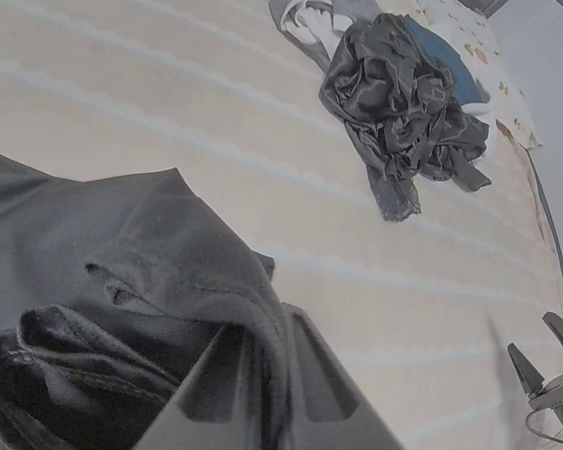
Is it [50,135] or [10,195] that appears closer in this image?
[10,195]

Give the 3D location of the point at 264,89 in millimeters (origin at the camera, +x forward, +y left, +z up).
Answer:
(277, 17, 140)

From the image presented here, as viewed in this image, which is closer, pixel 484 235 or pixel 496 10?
pixel 484 235

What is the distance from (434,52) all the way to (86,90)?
470mm

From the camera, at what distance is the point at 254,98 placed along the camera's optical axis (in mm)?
265

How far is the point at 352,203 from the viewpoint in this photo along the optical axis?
0.940ft

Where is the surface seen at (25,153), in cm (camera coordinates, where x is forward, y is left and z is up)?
(14.9, 17.3, 4.0)

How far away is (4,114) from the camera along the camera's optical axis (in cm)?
14.3

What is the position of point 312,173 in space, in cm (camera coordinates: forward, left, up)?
(27.3, -3.0, 4.9)

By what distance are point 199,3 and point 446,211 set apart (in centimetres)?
42.8

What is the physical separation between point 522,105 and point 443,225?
654mm

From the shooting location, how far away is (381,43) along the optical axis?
0.958 ft

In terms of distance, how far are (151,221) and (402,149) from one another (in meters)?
0.274

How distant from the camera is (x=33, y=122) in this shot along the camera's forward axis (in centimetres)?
15.5

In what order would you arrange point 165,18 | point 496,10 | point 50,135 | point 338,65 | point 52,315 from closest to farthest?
1. point 52,315
2. point 50,135
3. point 165,18
4. point 338,65
5. point 496,10

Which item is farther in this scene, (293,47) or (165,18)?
(293,47)

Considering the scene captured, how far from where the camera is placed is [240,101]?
25.6 centimetres

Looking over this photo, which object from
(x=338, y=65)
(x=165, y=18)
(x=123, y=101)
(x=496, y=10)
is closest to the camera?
(x=123, y=101)

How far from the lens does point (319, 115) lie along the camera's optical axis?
305mm

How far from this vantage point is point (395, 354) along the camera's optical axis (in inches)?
10.16

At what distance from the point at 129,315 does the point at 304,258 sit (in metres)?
0.139

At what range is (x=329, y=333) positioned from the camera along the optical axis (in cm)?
23.1

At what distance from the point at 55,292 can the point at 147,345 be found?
5.9 centimetres
